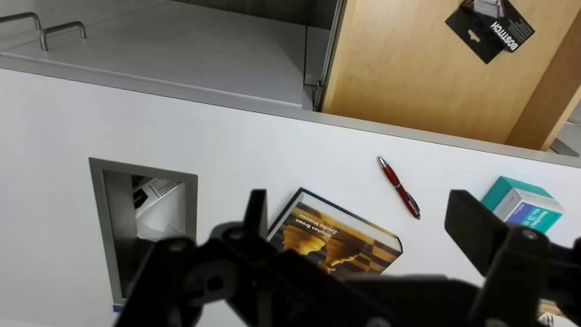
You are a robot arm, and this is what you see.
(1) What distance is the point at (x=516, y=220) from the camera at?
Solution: About 47.0 centimeters.
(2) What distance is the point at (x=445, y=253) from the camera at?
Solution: About 57.7 centimeters.
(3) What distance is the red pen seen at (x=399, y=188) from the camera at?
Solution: About 50.0 centimeters.
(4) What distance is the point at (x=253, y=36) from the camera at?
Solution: About 79.2 centimeters.
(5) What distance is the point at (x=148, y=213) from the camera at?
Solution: About 58.4 centimeters.
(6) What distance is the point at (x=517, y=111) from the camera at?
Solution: About 60.7 centimeters.
